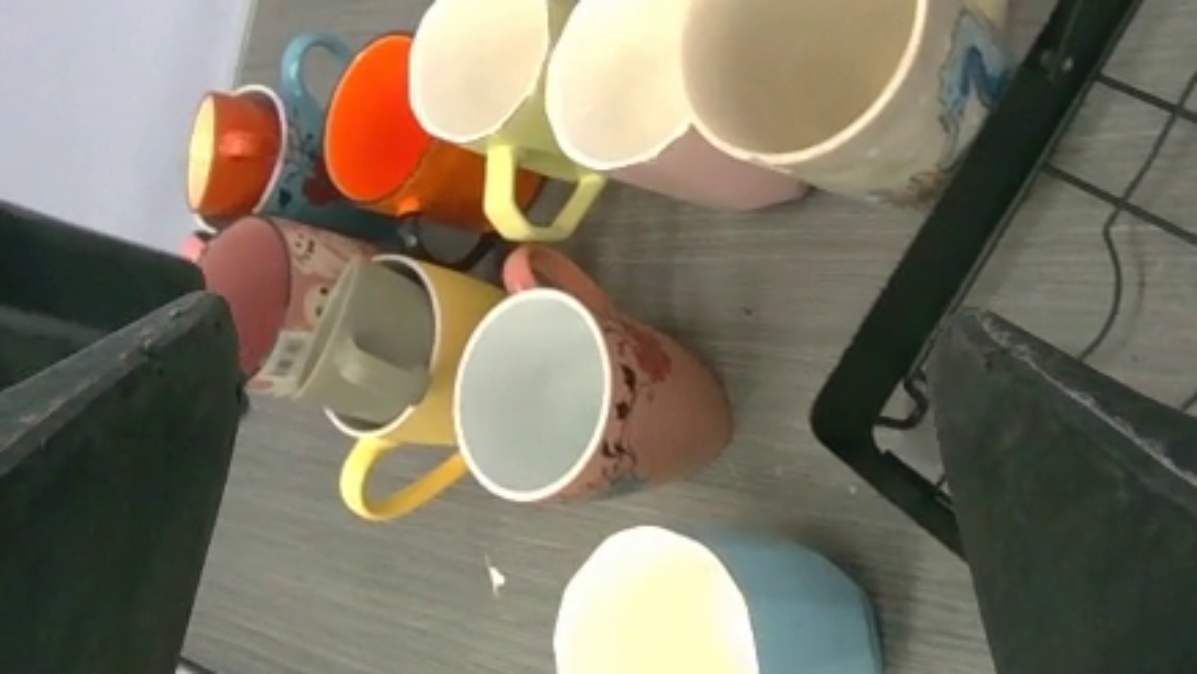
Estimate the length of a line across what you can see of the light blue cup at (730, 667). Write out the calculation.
True size ~ 11.7 cm
Edge pixels: (557, 667), (880, 667)
Apparent size = 880 - 557 = 323 px
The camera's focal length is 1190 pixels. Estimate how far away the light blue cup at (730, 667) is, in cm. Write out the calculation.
Distance = focal length * true size / apparent size = 1190 * 11.7 / 323 = 43.1 cm
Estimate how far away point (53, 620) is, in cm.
9.8
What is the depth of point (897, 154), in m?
0.37
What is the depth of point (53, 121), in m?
0.82
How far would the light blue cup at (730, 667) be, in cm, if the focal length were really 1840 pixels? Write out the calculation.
Distance = focal length * true size / apparent size = 1840 * 11.7 / 323 = 66.7 cm
